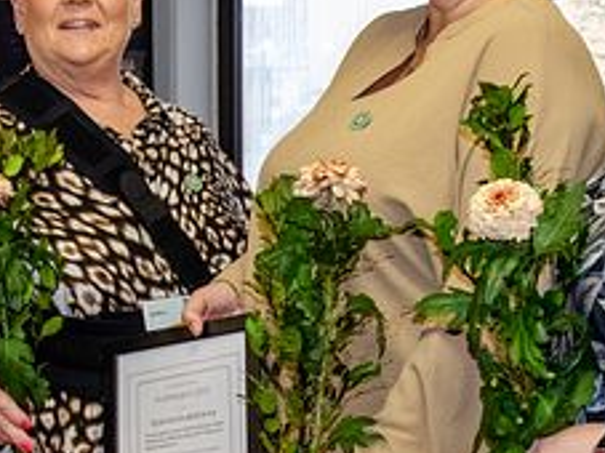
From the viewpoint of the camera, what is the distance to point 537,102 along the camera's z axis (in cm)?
181

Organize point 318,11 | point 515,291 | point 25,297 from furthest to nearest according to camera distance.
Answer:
point 318,11, point 25,297, point 515,291

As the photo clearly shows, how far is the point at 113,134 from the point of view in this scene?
2.18 metres

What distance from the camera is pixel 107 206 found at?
213 centimetres

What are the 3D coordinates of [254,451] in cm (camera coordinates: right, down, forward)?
(-6, 30, 204)

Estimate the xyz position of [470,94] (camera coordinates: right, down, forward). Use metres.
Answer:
(0.20, -0.16, 1.84)

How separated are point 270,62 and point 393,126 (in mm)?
1428

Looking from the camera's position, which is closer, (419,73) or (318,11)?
(419,73)

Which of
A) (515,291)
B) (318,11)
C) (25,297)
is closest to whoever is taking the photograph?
(515,291)

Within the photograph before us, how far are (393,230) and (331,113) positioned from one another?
0.27m

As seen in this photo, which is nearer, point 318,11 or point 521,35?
point 521,35

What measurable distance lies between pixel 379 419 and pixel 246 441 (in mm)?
287

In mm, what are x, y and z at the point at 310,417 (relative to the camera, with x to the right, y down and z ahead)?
(10, 234, 1858)

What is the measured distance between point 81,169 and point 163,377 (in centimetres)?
32

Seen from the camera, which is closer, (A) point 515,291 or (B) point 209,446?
(A) point 515,291

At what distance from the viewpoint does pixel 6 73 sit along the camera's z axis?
363cm

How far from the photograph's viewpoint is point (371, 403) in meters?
1.89

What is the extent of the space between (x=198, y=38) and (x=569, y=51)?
1.72 m

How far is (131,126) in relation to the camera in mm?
2215

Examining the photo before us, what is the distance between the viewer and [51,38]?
2148mm

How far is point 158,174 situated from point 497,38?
0.57 metres

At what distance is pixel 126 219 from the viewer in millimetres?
2130

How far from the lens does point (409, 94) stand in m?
1.89
